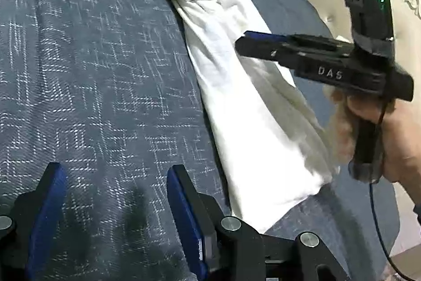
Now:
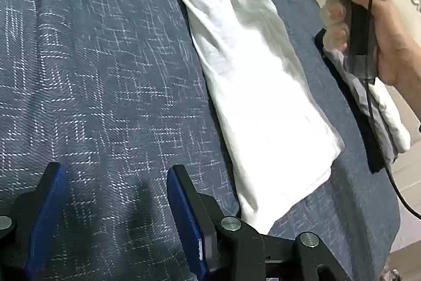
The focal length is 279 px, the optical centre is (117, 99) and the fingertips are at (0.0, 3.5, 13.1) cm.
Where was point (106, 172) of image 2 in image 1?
[104, 178]
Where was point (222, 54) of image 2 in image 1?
[216, 67]
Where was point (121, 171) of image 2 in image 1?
[118, 177]
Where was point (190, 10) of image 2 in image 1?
[187, 23]
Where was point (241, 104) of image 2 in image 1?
[235, 115]
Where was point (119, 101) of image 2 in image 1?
[116, 111]
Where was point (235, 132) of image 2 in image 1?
[227, 143]
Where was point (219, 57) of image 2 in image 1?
[214, 70]
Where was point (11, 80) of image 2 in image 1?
[15, 92]
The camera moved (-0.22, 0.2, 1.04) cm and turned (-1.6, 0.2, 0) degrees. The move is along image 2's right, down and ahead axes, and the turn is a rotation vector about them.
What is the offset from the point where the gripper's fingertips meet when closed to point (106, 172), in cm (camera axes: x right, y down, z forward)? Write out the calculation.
Match in image 1: (104, 178)
Lens distortion: small
Corrected for the turn = (104, 178) rotated by (1.6, -0.2, 0) degrees = (103, 170)
Parallax in x = 103 - 106 = -3 px, too small to triangulate
Depth by eye ~ 14.7 cm
Right of the camera = (x - centre x) * depth / focal length = (106 - 117) * 14.7 / 279 = -0.6 cm
Down from the camera = (y - centre y) * depth / focal length = (172 - 99) * 14.7 / 279 = 3.8 cm
Offset = (right, down, depth) - fingertips = (-0.6, 3.8, 14.7) - (0.0, 3.5, 13.1) = (-0.6, 0.3, 1.6) cm
Between the fingers? maybe
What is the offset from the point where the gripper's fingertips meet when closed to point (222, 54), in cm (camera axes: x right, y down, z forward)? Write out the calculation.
Match in image 1: (216, 67)
Lens distortion: small
Corrected for the turn = (216, 67) rotated by (1.6, -0.2, 0) degrees = (215, 59)
Parallax in x = 215 - 222 = -7 px, too small to triangulate
Depth by eye ~ 22.4 cm
Right of the camera ~ 8.9 cm
Down from the camera ~ -3.8 cm
Offset = (right, down, depth) - fingertips = (8.9, -3.8, 22.4) - (0.0, 3.5, 13.1) = (8.9, -7.3, 9.3) cm
Between the fingers? no
